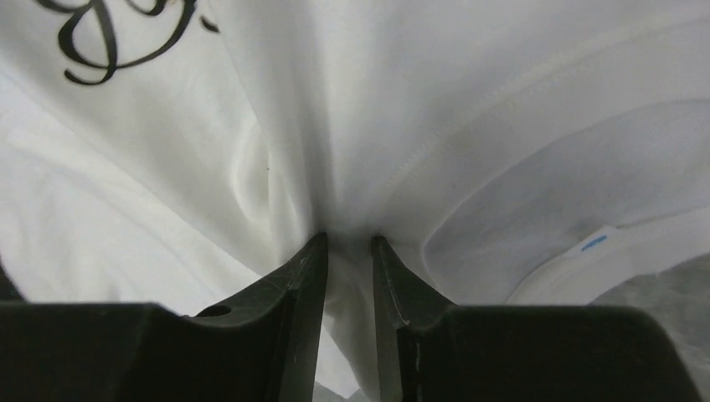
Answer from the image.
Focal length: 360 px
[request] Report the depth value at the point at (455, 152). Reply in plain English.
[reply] It's about 12.9 cm away.
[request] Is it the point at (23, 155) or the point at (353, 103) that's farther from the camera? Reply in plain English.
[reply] The point at (23, 155) lies farther out.
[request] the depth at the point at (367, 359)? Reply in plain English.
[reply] 17.5 cm.
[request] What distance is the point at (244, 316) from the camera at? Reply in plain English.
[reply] 7.0 cm or so.
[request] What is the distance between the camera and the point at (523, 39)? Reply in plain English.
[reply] The point at (523, 39) sits about 10.5 cm away.
